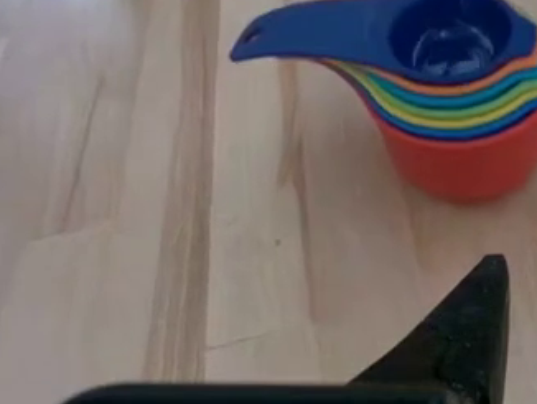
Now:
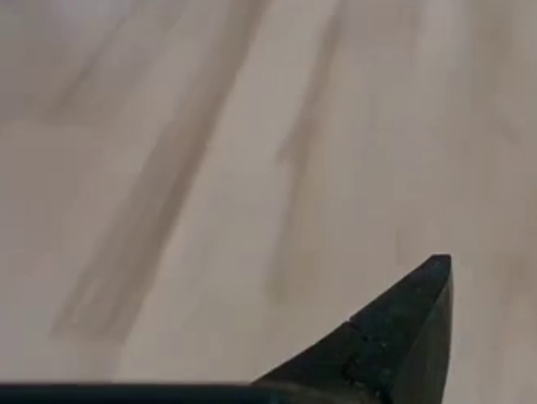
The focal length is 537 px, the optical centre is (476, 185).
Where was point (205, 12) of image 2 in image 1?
[162, 72]
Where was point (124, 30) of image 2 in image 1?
[97, 119]
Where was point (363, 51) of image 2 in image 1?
hidden
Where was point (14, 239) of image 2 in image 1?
[76, 347]
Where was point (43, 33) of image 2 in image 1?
[28, 150]
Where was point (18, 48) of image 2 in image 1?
[13, 173]
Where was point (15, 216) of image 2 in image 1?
[70, 326]
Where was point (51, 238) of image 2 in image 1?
[107, 334]
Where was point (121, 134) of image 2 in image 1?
[130, 218]
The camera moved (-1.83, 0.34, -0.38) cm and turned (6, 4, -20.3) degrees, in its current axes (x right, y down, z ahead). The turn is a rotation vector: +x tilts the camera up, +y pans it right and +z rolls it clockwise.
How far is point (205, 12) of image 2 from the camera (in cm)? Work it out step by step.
In image 1: (162, 72)
Lens distortion: small
With the camera's turn undone = (162, 72) rotated by (-6, -4, 20.3) degrees = (171, 16)
Disparity in x = 171 − 205 = -34 px
Pixels from centre = 171 − 476 = -305 px
Depth = (focal length × move right − pixels from centre × move ahead) ÷ disparity = (537 × (-1.83) − (-305) × (-0.38)) ÷ (-34) = (-982.71 − 115.9) ÷ (-34) = -1098.61 ÷ (-34) = 32.3 cm
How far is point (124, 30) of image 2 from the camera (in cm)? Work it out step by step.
In image 1: (97, 119)
Lens distortion: small
With the camera's turn undone = (97, 119) rotated by (-6, -4, 20.3) degrees = (86, 35)
Disparity in x = 86 − 124 = -38 px
Pixels from centre = 86 − 476 = -390 px
Depth = (focal length × move right − pixels from centre × move ahead) ÷ disparity = (537 × (-1.83) − (-390) × (-0.38)) ÷ (-38) = (-982.71 − 148.2) ÷ (-38) = -1130.91 ÷ (-38) = 29.8 cm
